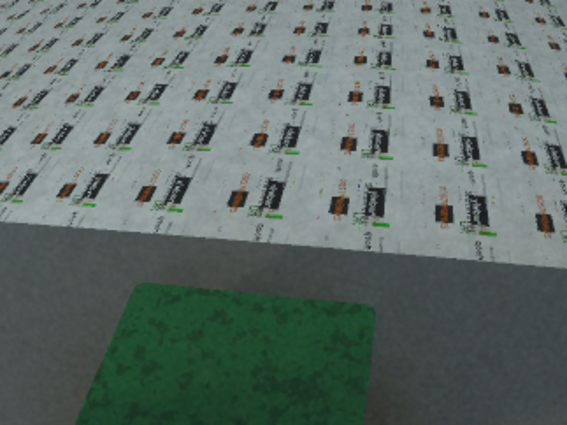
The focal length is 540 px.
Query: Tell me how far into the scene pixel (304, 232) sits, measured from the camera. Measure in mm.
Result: 1348 mm
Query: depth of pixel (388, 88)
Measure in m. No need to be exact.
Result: 1.83 m
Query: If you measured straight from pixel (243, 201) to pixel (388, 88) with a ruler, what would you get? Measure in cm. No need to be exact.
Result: 73 cm
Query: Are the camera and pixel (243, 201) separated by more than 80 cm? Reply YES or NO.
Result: YES
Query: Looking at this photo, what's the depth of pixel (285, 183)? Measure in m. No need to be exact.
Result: 1.49 m
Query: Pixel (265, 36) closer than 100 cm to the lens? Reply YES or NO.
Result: NO
